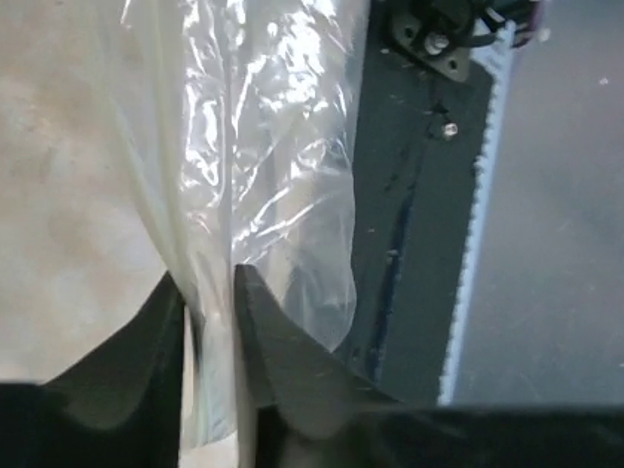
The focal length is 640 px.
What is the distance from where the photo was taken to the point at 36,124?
0.816 feet

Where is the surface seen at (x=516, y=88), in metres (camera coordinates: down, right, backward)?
(-0.101, 0.138, -0.462)

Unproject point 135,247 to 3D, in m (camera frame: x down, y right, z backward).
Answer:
(0.006, -0.078, -0.276)

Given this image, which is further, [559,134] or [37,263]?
[559,134]

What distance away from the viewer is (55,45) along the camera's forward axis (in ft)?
0.837

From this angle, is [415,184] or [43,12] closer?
[43,12]

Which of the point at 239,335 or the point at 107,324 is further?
the point at 107,324

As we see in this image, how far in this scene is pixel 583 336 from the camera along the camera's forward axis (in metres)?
0.495

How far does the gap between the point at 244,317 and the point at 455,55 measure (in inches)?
13.30

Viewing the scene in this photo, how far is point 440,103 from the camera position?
404 millimetres

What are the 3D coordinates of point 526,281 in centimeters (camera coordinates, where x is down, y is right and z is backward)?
(3.1, 14.0, -45.5)

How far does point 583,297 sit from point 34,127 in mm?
404

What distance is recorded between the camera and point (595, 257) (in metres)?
0.512

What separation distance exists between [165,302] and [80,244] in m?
0.160

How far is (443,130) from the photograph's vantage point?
40.4cm

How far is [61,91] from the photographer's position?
0.256 meters

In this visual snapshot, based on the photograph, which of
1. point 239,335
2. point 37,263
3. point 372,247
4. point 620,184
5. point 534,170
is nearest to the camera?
point 239,335

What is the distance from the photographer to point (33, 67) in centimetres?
24.9

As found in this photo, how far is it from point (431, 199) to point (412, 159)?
0.027 metres

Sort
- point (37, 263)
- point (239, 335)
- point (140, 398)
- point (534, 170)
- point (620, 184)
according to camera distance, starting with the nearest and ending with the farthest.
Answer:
point (140, 398), point (239, 335), point (37, 263), point (534, 170), point (620, 184)

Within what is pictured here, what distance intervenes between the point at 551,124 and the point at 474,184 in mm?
105

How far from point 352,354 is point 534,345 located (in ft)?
0.532

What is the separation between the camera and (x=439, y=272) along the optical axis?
398 mm
